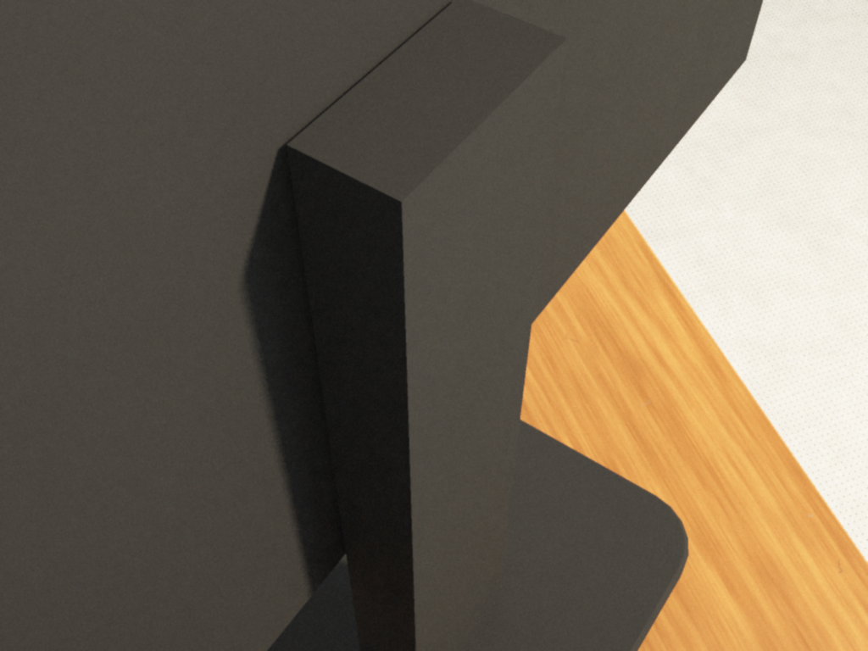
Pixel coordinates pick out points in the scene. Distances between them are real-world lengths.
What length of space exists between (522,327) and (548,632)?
7.33 inches

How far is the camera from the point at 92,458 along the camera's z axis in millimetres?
177

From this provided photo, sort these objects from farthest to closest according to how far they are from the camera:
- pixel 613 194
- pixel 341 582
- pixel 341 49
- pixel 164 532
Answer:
pixel 341 582 → pixel 613 194 → pixel 164 532 → pixel 341 49

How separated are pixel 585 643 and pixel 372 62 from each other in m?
0.280

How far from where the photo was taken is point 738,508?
0.450m

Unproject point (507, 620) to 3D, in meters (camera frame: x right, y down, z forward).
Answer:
(0.029, 0.117, 0.407)

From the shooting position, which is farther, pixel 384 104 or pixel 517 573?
pixel 517 573

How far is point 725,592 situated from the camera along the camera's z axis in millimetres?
425

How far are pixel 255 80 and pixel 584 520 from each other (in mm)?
309

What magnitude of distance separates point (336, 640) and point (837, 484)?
1.175m

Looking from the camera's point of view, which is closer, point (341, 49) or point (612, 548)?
point (341, 49)

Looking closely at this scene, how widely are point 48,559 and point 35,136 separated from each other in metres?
0.082

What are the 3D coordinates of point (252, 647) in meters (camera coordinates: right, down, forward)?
(-0.050, 0.088, 0.280)

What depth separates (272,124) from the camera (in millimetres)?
177

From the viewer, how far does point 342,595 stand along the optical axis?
1.356 ft

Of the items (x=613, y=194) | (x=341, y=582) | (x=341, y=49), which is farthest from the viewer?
(x=341, y=582)

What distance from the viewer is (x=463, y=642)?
38.7 centimetres

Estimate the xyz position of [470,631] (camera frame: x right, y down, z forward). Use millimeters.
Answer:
(14, 116, 388)

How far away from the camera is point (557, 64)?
202mm

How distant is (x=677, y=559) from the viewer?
16.68 inches

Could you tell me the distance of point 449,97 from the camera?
0.188 meters

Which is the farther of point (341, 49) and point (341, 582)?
point (341, 582)

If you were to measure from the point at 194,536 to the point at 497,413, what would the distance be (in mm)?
94
